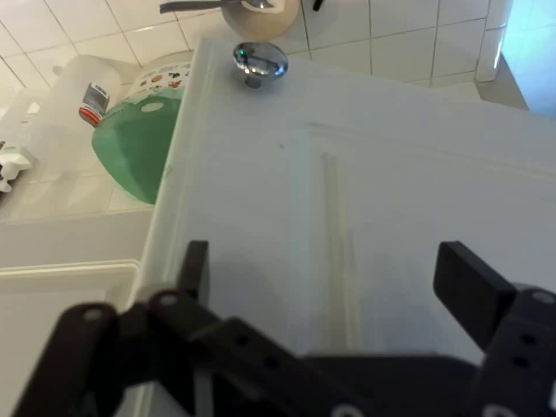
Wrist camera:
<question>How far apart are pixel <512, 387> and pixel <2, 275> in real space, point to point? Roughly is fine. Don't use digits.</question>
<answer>forty-five centimetres</answer>
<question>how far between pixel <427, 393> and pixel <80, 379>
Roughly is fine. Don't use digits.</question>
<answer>seven centimetres</answer>
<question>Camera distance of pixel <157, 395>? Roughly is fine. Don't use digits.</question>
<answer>twelve centimetres</answer>
